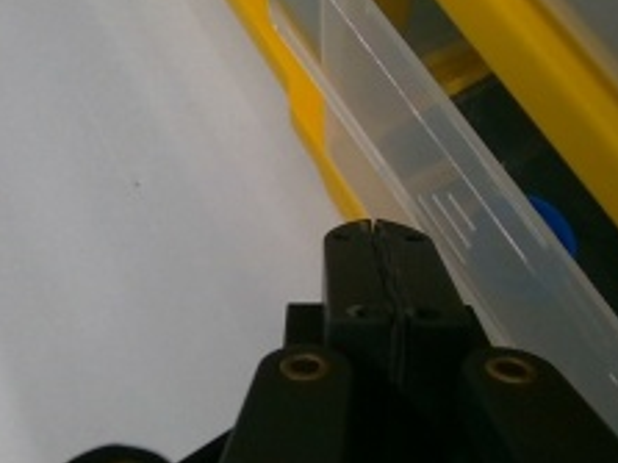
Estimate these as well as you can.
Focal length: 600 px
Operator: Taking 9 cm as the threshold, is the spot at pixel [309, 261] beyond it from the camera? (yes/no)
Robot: Yes.
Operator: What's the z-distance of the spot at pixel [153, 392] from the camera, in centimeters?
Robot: Approximately 18.2 cm.
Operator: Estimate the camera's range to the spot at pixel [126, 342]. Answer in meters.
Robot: Approximately 0.188 m.
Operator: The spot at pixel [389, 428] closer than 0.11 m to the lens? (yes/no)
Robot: Yes.
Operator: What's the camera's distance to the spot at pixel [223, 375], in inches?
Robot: Approximately 7.2 in.
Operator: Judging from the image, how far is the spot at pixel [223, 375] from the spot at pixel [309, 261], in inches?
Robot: Approximately 1.8 in.
